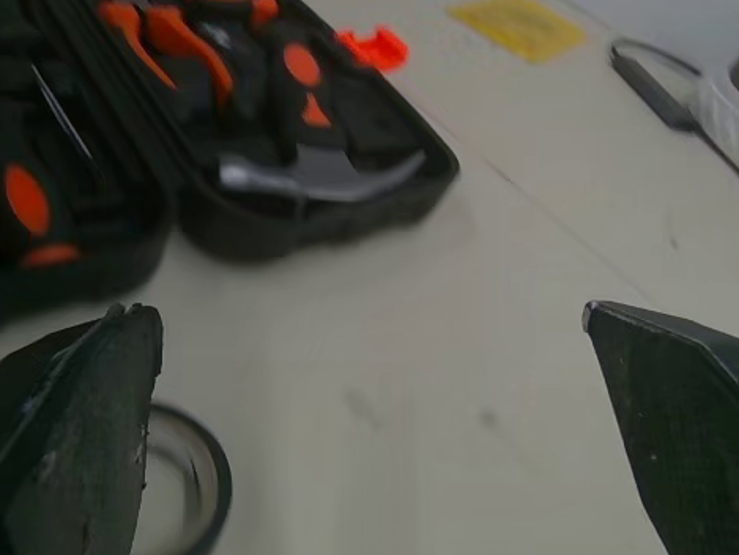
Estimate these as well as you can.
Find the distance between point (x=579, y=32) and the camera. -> 65.0 centimetres
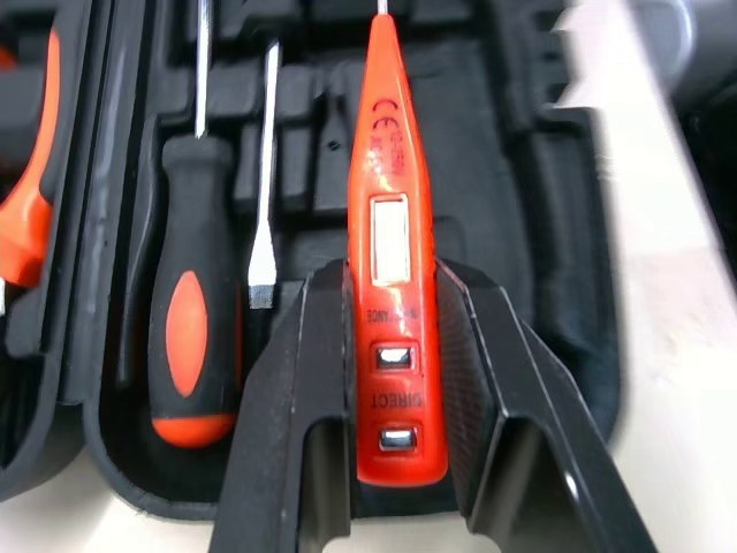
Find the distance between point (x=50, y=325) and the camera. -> 11.5 centimetres
